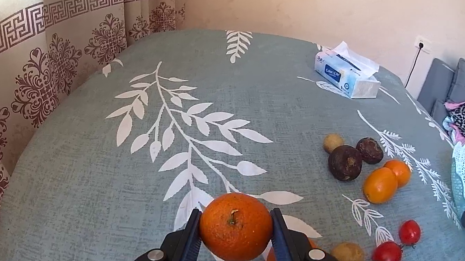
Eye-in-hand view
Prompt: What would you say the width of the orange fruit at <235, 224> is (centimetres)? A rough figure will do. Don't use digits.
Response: four centimetres

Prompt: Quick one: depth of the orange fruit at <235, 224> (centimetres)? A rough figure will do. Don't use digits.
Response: ten centimetres

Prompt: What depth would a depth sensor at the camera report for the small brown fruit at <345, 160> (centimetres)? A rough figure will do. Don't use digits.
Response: twenty-one centimetres

